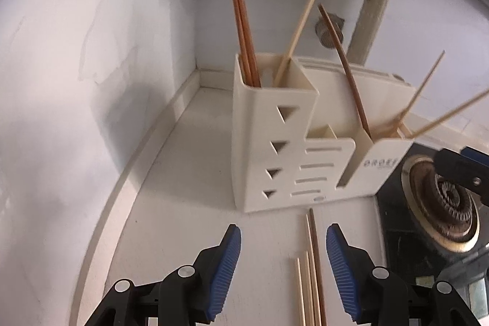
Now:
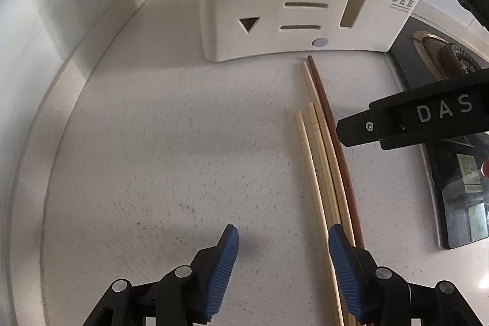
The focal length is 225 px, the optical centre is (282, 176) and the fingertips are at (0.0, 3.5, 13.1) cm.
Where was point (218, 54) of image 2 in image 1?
[246, 208]
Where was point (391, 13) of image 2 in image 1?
[377, 172]
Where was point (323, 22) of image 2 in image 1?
[322, 188]
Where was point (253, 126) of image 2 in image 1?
[266, 269]
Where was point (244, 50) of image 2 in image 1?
[264, 207]
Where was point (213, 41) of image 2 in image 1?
[243, 200]
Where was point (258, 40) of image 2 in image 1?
[274, 202]
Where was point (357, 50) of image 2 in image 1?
[349, 198]
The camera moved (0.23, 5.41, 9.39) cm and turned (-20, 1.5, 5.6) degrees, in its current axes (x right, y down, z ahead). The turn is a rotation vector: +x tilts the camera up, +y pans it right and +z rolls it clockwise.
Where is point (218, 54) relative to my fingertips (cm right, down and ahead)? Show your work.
Match in image 1: (246, 208)
Lens distortion: too large to triangulate
Depth by eye ≈ 16.4 cm
Right of the camera ≈ -5.4 cm
Down from the camera ≈ -10.2 cm
Offset = (right, down, depth) − fingertips = (-5.4, -10.2, 16.4) − (0.0, 3.5, 13.1) = (-5.4, -13.7, 3.3) cm
Would closing now pinch that exact spot? no
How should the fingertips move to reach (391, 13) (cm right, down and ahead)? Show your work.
Match in image 1: (377, 172)
Lens distortion: too large to triangulate
Depth by eye ≈ 16.0 cm
Right of the camera ≈ 10.8 cm
Down from the camera ≈ -16.3 cm
Offset = (right, down, depth) − fingertips = (10.8, -16.3, 16.0) − (0.0, 3.5, 13.1) = (10.8, -19.8, 2.9) cm
Would closing now pinch that exact spot? no
